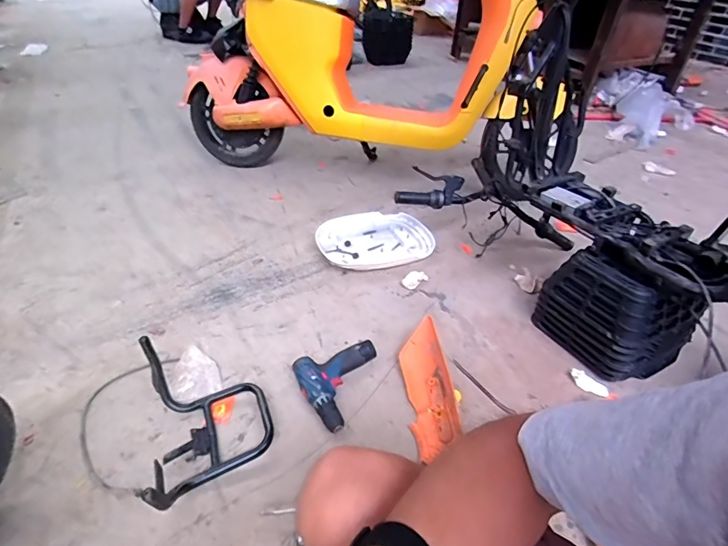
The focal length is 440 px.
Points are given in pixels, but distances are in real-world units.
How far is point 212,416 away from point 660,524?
0.81 metres

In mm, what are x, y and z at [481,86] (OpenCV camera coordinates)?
(353, -562, 1307)

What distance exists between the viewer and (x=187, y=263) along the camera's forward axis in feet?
4.12

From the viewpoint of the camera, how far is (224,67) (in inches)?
60.34

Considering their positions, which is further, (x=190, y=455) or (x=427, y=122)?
(x=427, y=122)

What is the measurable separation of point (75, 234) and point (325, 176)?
868 millimetres

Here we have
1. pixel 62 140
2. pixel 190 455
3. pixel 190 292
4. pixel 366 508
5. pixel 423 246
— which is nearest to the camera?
pixel 366 508

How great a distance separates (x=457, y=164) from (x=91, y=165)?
1.49m

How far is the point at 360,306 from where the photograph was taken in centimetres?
114.5

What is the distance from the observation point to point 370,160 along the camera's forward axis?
1.84 metres

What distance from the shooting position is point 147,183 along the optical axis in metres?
1.62

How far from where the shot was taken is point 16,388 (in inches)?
35.71

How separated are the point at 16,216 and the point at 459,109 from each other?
148.2 centimetres

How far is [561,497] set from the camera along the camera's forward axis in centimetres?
28.6

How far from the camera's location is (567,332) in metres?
1.03

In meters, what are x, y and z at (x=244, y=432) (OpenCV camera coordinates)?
(-0.233, 0.312, 0.850)

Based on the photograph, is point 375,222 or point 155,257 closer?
point 155,257

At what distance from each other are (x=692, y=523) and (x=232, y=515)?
70.8 centimetres

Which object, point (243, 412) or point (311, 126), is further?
point (311, 126)

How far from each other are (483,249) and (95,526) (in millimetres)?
1153

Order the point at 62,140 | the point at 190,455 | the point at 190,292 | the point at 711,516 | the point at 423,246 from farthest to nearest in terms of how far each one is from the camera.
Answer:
the point at 62,140, the point at 423,246, the point at 190,292, the point at 190,455, the point at 711,516

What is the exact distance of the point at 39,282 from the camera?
116.5 centimetres

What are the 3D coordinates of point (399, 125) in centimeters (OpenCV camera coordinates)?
(12.1, -50.7, 149.7)
